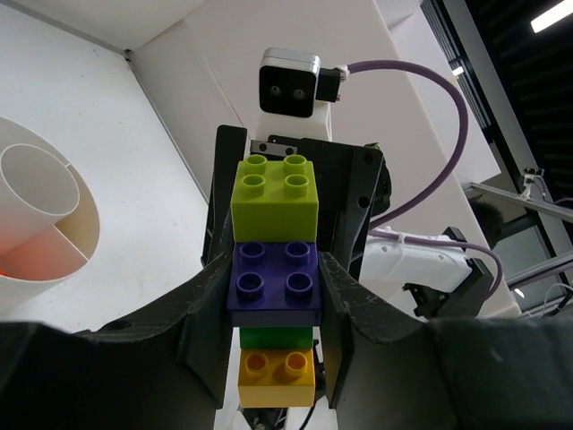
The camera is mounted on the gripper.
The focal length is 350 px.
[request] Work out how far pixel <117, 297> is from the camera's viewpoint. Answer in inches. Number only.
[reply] 17.3
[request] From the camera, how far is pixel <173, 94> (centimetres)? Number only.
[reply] 85.7
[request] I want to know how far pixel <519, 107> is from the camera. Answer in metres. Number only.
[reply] 3.353
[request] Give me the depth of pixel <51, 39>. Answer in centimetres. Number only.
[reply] 56.1
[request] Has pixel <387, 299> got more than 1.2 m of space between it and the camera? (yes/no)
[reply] no
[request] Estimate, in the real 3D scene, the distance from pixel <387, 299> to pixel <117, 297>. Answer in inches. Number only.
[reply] 23.9
